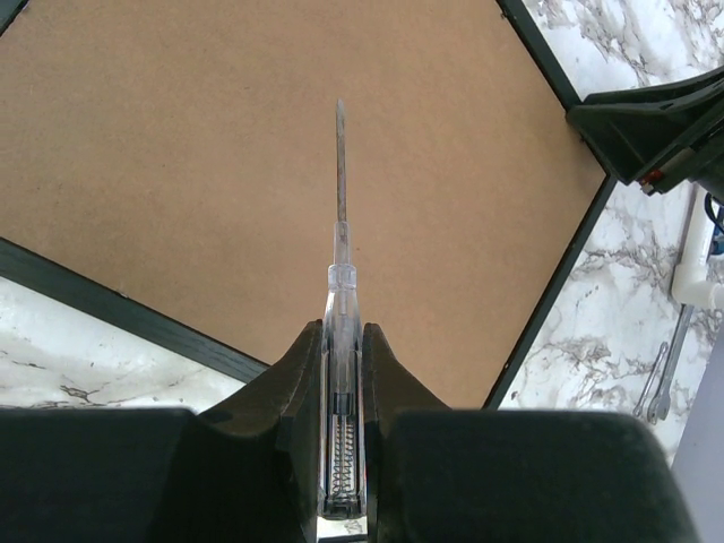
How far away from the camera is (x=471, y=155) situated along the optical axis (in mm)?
339

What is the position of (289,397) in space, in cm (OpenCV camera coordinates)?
(-1.5, 2.3, 8.5)

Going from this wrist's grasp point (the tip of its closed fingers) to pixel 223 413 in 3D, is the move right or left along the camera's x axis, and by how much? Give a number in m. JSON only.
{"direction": "left", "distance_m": 0.018}

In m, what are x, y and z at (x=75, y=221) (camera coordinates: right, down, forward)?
(-0.147, -0.028, 0.221)

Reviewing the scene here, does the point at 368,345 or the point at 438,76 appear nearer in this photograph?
the point at 368,345

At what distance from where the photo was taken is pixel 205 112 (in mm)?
242

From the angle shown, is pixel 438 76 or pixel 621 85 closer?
pixel 438 76

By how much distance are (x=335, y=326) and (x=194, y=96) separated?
177 mm

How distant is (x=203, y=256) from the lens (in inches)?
9.94

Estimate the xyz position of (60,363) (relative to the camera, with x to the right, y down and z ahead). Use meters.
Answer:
(-0.161, 0.046, 0.230)

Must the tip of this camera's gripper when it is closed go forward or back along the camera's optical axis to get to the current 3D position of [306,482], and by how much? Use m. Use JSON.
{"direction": "back", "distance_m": 0.060}

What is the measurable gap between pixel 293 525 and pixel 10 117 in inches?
8.94

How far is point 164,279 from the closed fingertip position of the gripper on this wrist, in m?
0.14

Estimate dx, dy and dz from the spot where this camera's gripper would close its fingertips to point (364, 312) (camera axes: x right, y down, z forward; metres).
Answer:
(0.006, 0.007, 0.166)

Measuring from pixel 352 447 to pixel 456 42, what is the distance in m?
0.30

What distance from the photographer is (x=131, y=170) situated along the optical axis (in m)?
0.23

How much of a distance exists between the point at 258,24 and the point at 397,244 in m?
0.16

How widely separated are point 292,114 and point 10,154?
14.0cm

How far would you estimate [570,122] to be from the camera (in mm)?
386

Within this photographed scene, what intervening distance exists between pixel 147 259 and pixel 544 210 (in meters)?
0.33

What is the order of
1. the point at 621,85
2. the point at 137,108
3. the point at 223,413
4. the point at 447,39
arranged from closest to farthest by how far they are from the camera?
the point at 223,413
the point at 137,108
the point at 447,39
the point at 621,85

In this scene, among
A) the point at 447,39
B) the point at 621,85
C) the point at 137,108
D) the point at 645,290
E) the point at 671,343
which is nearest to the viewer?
the point at 137,108

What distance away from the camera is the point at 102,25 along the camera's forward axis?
212mm

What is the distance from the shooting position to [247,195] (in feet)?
0.84

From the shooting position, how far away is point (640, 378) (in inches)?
22.91

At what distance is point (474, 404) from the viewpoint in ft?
1.31
